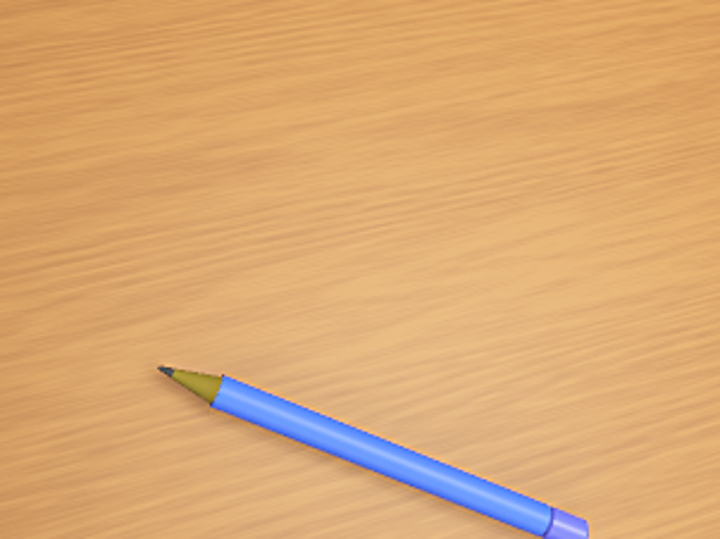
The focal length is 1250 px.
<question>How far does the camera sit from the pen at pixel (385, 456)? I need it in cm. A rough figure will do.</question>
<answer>28 centimetres.</answer>
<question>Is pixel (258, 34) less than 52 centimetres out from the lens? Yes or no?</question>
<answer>Yes.</answer>
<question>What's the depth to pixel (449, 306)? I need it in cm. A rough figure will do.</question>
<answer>30 centimetres.</answer>
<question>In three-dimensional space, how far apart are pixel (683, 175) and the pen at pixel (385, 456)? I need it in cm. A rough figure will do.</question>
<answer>11 centimetres.</answer>
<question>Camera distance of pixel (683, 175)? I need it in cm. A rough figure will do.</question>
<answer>33 centimetres.</answer>
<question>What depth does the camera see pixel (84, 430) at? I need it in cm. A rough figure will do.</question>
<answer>27 centimetres.</answer>
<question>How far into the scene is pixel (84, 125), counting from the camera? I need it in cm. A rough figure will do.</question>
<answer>28 centimetres.</answer>
